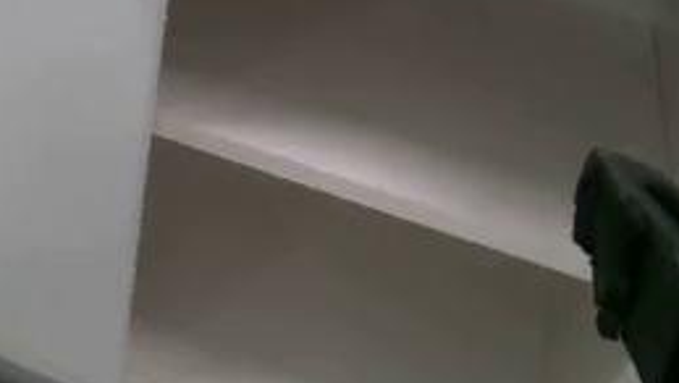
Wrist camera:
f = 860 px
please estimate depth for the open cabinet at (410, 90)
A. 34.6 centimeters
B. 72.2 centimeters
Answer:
B
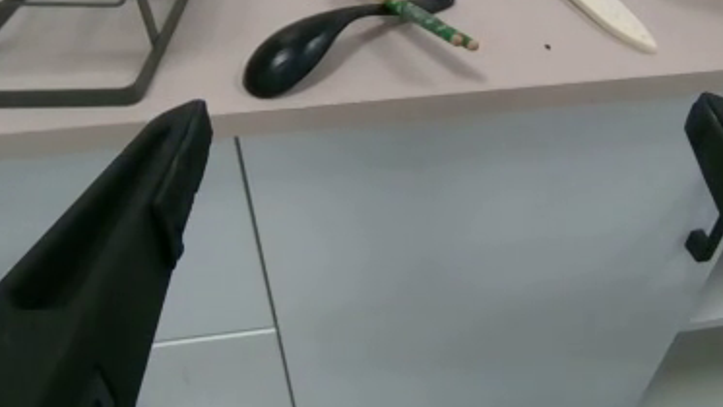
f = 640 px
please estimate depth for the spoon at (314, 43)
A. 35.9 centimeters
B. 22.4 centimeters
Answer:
A
